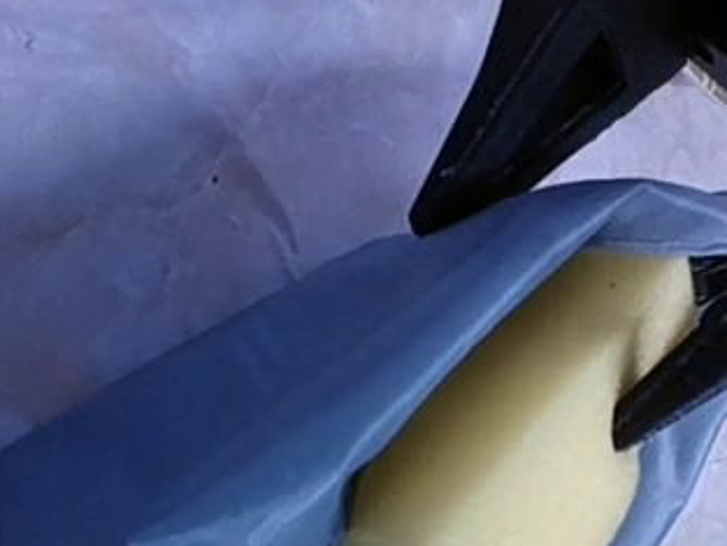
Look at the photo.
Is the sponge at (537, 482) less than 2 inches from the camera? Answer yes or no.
no
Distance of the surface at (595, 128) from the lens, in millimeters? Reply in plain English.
The camera is separated from the surface at (595, 128) by 159 millimeters.
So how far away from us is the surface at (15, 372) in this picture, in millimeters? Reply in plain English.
The depth of the surface at (15, 372) is 169 millimeters.
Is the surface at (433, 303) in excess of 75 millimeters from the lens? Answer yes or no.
yes
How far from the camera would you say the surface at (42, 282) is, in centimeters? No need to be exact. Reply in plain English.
The surface at (42, 282) lies at roughly 18 centimeters from the camera.
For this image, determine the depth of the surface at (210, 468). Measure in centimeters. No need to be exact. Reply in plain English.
Along the camera's viewing axis, the surface at (210, 468) is 11 centimeters out.
